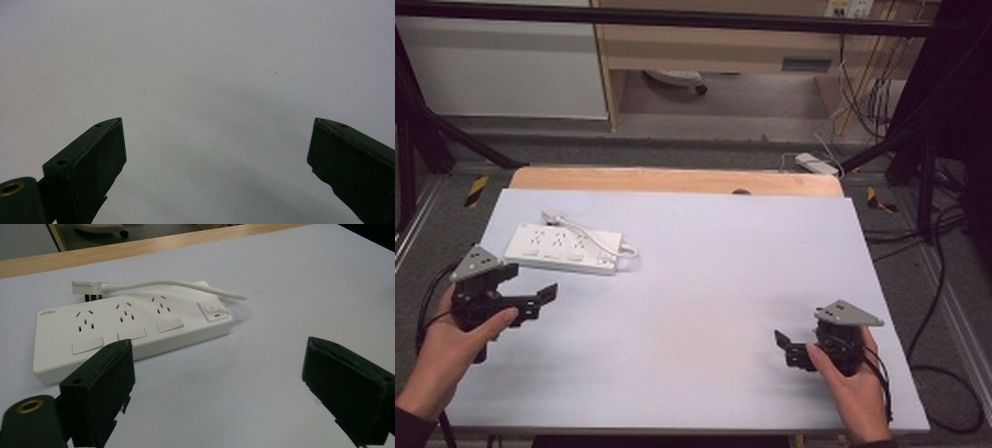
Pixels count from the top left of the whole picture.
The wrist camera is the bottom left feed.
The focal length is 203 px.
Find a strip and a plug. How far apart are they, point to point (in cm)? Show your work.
Strip: pixel (131, 323), depth ≈ 23.0 cm
Plug: pixel (87, 289), depth ≈ 24.6 cm
Gap in the image plane ≈ 7.2 cm
Depth gap = 24.6 − 23.0 = 1.6 cm
Distance = √(gap in the image plane² + depth gap²) = √(7.2² + 1.6²) = 7.4 cm
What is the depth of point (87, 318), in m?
0.229
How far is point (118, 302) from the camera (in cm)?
25.0
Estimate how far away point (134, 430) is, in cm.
18.3
